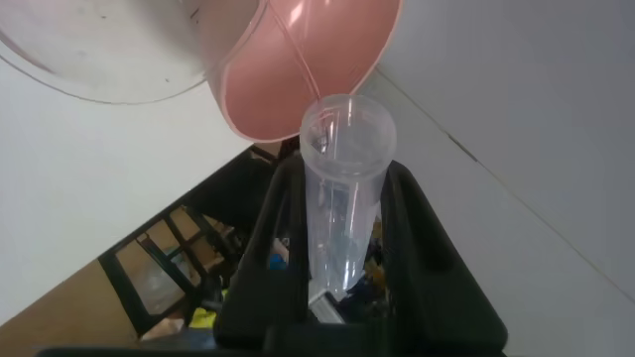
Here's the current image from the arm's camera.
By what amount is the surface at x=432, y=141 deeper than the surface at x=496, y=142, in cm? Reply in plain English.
Roughly 8.1 centimeters farther from the camera.
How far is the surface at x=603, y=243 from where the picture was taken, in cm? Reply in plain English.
Maybe 30.0 centimeters.
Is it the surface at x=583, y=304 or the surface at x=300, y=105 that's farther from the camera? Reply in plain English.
The surface at x=583, y=304 is deeper.
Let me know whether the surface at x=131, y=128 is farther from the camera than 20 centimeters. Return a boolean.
true
